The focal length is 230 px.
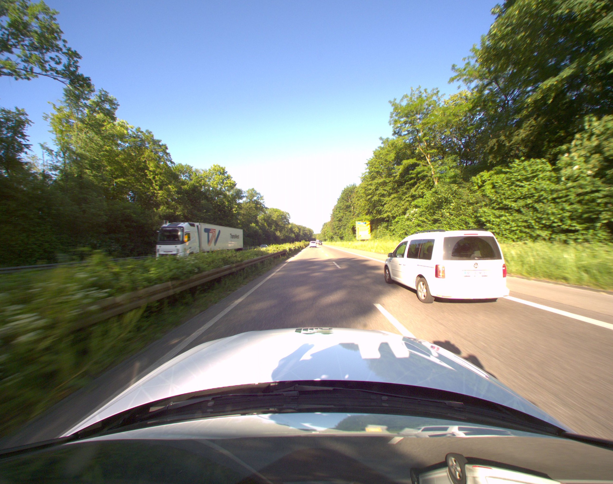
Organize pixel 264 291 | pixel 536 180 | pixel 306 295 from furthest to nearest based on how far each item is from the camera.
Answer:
pixel 536 180 → pixel 264 291 → pixel 306 295

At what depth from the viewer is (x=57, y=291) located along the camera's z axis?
2.60 metres

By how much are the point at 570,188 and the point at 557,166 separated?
259 cm

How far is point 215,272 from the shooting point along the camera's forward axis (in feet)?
23.5

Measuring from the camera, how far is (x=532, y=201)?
12.4 meters

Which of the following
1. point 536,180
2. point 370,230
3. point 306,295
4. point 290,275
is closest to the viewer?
point 306,295

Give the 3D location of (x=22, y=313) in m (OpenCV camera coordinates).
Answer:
(-3.06, 0.76, 2.43)

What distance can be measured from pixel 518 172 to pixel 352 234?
177ft

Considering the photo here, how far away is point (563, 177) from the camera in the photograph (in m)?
10.7

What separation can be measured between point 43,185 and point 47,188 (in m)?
1.80

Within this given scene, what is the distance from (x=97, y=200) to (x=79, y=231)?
15.3ft

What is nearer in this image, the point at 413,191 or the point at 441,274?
the point at 441,274

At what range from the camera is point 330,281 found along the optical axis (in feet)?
29.3

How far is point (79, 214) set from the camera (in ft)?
64.2

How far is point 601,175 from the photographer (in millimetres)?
10004

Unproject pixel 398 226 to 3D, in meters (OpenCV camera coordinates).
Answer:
(12.86, -2.10, 33.81)

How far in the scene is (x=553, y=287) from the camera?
718 centimetres

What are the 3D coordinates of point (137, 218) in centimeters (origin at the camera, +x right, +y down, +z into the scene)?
(-1888, -237, 2502)

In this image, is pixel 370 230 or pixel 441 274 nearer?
pixel 441 274

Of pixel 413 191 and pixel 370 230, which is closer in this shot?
pixel 413 191

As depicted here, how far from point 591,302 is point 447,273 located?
4013 millimetres

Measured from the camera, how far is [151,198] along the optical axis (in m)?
35.2

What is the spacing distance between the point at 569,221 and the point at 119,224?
33.5 metres
